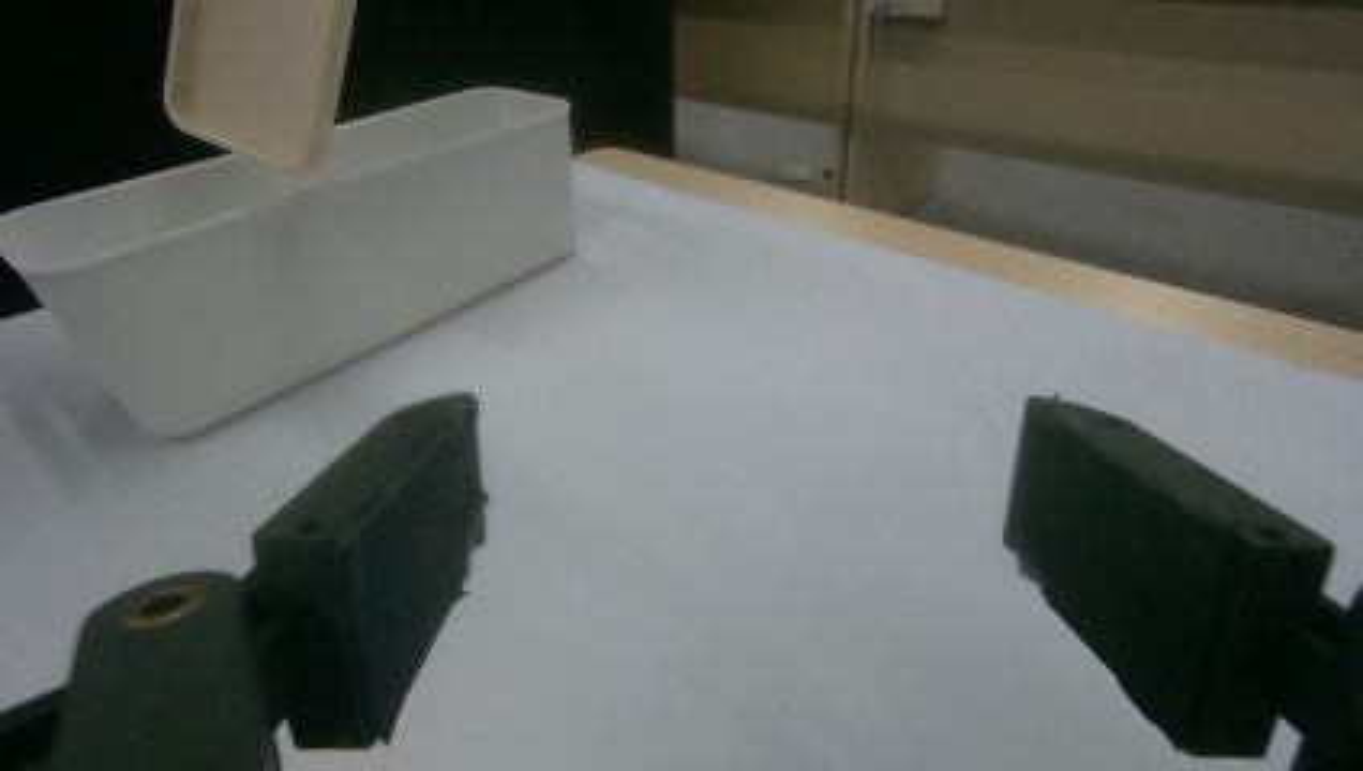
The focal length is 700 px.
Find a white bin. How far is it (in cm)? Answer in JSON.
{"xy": [290, 274], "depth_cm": 32.2}
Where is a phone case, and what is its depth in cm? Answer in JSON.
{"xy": [255, 75], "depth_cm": 28.8}
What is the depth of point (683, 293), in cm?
40.8
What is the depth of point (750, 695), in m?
0.210
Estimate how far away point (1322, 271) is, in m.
1.635
